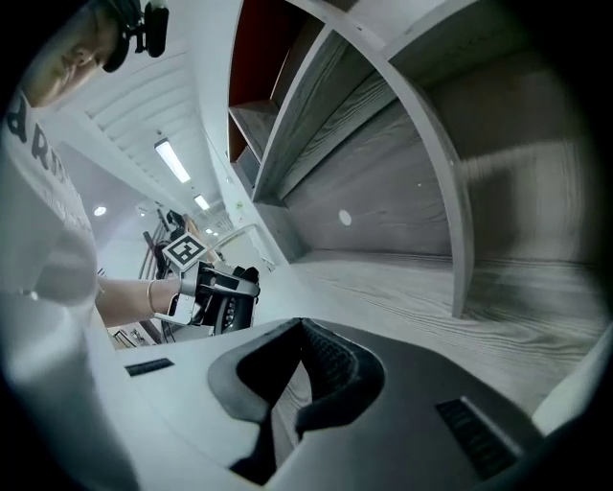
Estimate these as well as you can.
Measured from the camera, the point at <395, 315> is 18 centimeters away.
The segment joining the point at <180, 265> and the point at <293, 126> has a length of 31 centimeters.
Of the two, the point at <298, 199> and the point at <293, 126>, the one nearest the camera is the point at <293, 126>.
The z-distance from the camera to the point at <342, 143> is 27 centimeters.
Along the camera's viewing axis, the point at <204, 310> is 21 centimeters out.
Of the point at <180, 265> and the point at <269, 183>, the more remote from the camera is the point at <269, 183>.
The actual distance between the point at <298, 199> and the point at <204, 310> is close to 48 centimeters.
